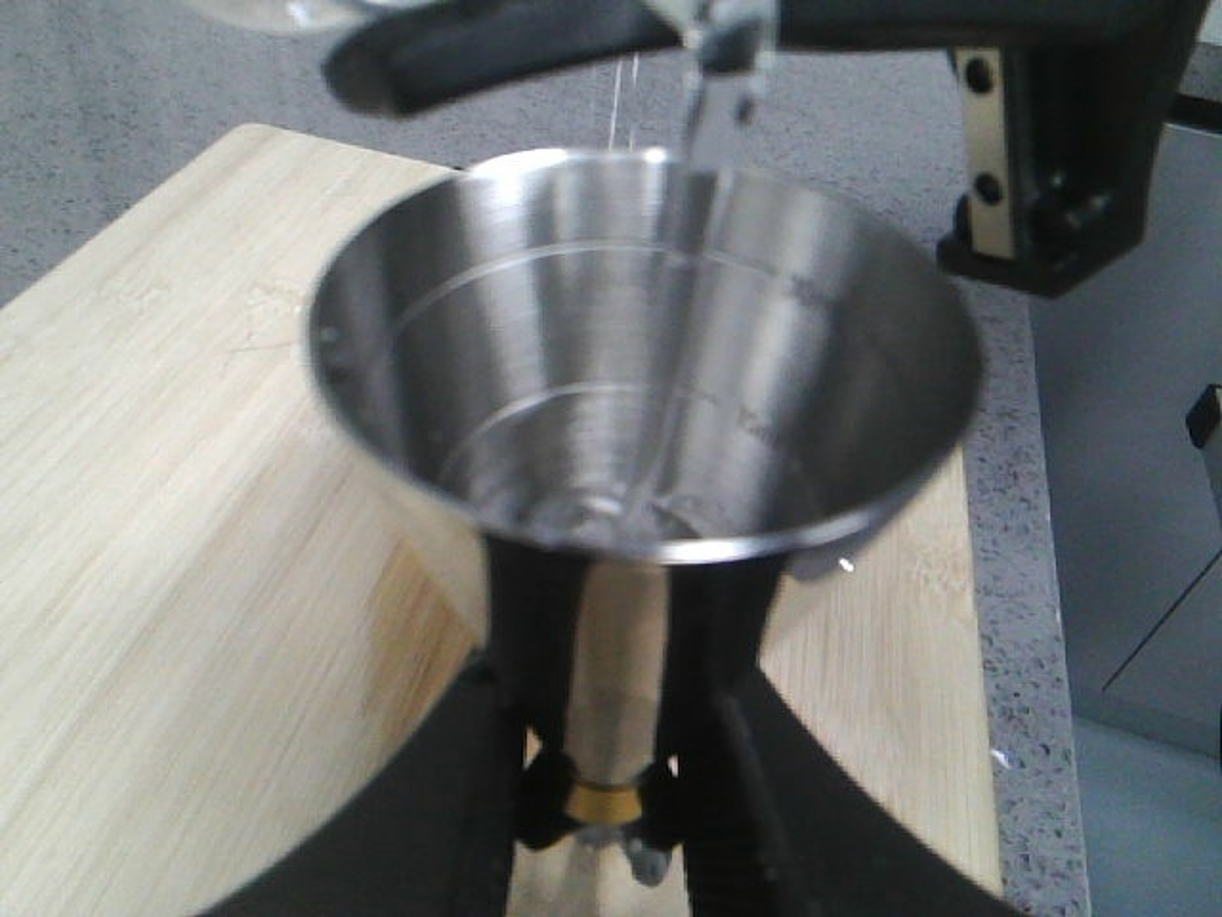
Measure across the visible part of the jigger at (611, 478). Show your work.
Physical span ≈ 7.8 cm
Endpoints: (611, 153), (611, 845)
Span in the image = 845 - 153 = 692 px
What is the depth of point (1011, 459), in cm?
30.5
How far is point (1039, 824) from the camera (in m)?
0.21
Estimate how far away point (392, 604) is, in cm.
21.4
